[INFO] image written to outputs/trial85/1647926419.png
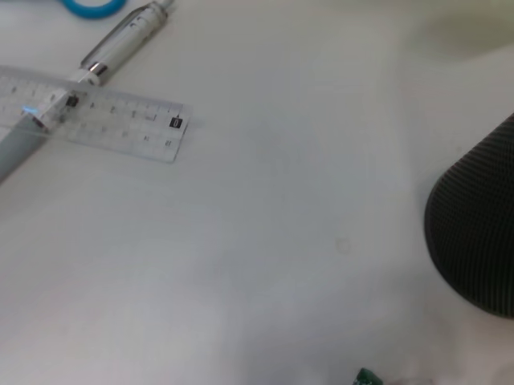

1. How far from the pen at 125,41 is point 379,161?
13.9 centimeters.
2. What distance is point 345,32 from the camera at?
26.0 centimeters.
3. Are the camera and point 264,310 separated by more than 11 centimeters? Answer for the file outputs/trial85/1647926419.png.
Yes.
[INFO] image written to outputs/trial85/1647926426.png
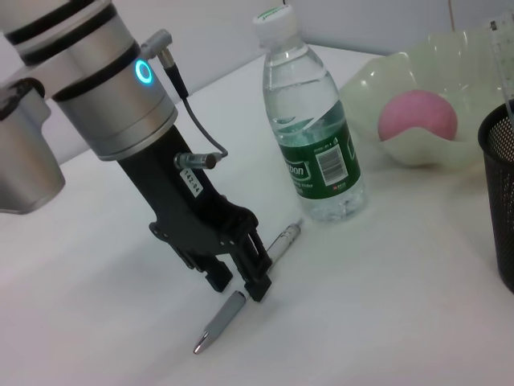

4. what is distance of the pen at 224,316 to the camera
37.1 centimeters.
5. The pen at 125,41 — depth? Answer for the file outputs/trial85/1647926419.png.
24.4 centimeters.
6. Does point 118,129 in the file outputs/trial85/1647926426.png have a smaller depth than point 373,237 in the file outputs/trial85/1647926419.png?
No.
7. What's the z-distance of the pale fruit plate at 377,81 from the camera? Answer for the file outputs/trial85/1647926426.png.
53.0 centimeters.
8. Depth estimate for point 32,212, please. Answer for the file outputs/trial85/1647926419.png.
22.3 centimeters.
